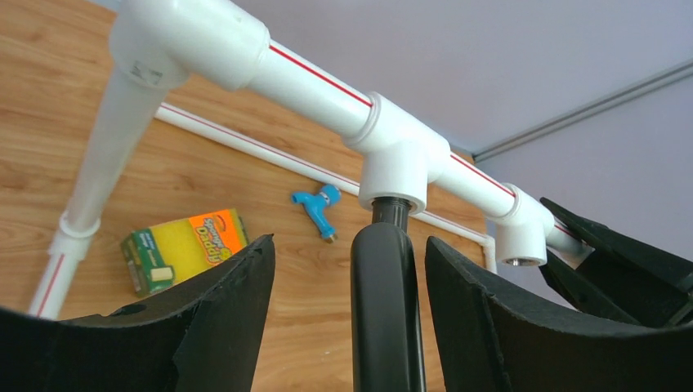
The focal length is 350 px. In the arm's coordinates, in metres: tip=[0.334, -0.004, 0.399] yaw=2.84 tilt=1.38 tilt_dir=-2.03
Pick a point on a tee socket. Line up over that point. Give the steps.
Tee socket: pixel (395, 162)
Going straight down, the gripper lands at: (151, 318)
Offset right in the picture ~ 0.031 m
Offset up in the picture ~ 0.049 m
Picture right, in the arm's axes = (cos(yaw), sin(yaw)) = (cos(2.84), sin(2.84)) = (-0.955, 0.297)
Picture up, in the arm's axes = (-sin(yaw), cos(yaw)) = (-0.297, -0.955)
Move = offset right * picture right + offset up * picture up = 0.031 * (-0.955, 0.297) + 0.049 * (-0.297, -0.955) = (-0.044, -0.038) m
Goal = tip + move = (0.334, -0.004) + (-0.044, -0.038) = (0.290, -0.042) m
Distance to move = sqrt((-0.044)**2 + (-0.038)**2) = 0.058 m
Lined up already (within 0.02 m)? 0.058 >= 0.02, so no
